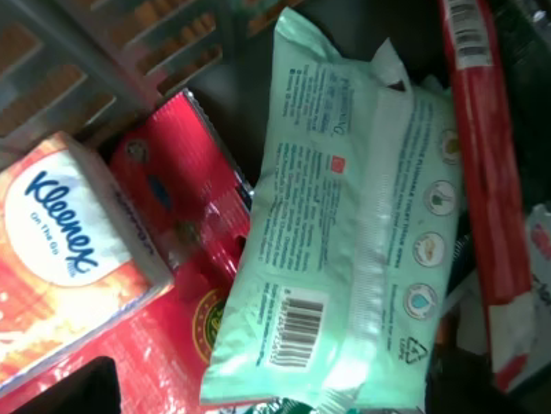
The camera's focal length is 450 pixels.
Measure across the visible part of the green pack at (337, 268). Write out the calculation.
Physical size ≈ 13.1 cm
Edge pixels: (310, 404), (383, 45)
Apparent size = √((383 − 310)² + (404 − 45)²) = 366 px
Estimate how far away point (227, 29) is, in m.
0.14
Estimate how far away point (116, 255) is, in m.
0.12
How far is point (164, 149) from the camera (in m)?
0.16
